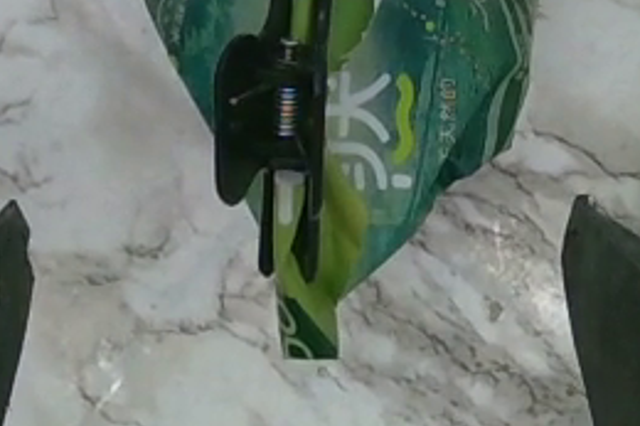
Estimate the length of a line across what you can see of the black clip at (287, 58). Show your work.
True size ≈ 2.1 cm
Edges: (221, 55), (327, 61)
Size in pixels = √((327 - 221)² + (61 - 55)²) = 106 px
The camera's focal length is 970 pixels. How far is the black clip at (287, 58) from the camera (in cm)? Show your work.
Depth = focal length · true size / size in pixels = 970 · 2.1 / 106 = 19.2 cm
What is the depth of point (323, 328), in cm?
22.1
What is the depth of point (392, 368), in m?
0.37
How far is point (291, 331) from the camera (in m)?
0.22
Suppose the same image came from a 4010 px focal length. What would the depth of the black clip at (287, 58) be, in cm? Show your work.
Depth = focal length · true size / size in pixels = 4010 · 2.1 / 106 = 79.4 cm
